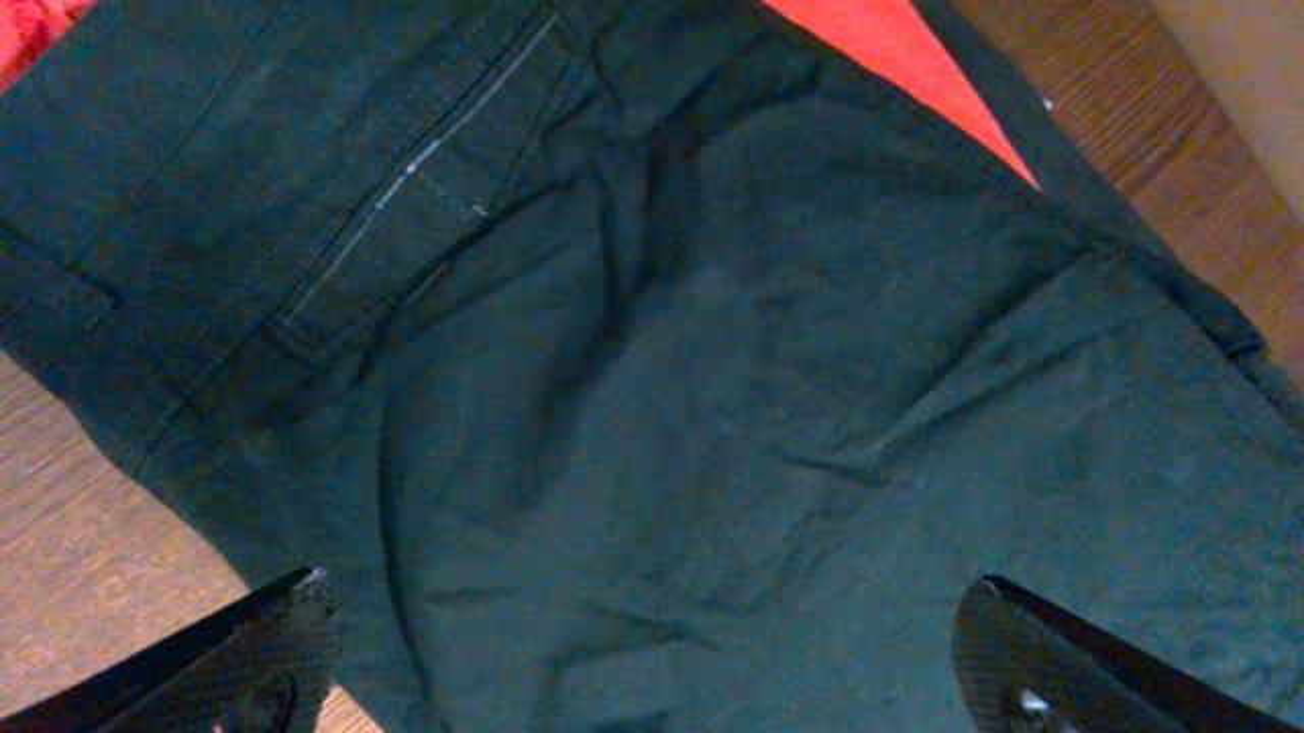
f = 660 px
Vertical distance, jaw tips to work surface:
153 millimeters.
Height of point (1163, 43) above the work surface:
0 millimeters.
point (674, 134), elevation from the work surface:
42 millimeters.
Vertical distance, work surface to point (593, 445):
40 millimeters.
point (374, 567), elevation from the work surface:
31 millimeters.
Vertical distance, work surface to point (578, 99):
40 millimeters.
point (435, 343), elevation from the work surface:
35 millimeters.
